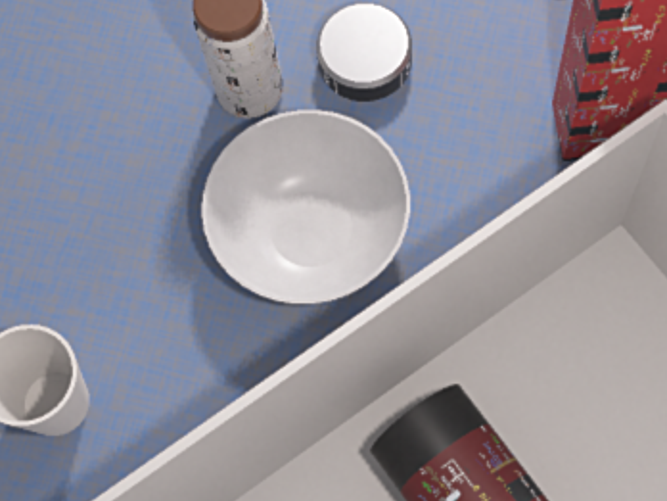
Operator: What's the depth to the jar located at [238, 45], in cm?
Robot: Roughly 106.8 cm
Operator: What's the camera's distance to pixel [560, 83], in cm?
Robot: Roughly 111.9 cm
Operator: Now find how far the bowl located at [305, 206] is from pixel [361, 492]. Measure in cm.
Robot: Roughly 25.4 cm
Operator: Camera-to-bowl located at [305, 206] range, in cm?
Robot: Roughly 115.5 cm
Operator: Compute the depth of the cup located at [31, 381] in camera coordinates. Measure in cm.
Robot: Roughly 111.1 cm
Operator: Estimate the distance from the camera to pixel [361, 492]. Measure in cm.
Robot: Roughly 106.7 cm
Operator: Estimate the distance from the camera to pixel [566, 473]. Measure in cm.
Robot: Roughly 106.2 cm
Operator: Can you measure the cup located at [31, 381] to pixel [238, 43], in cm?
Robot: Roughly 32.8 cm
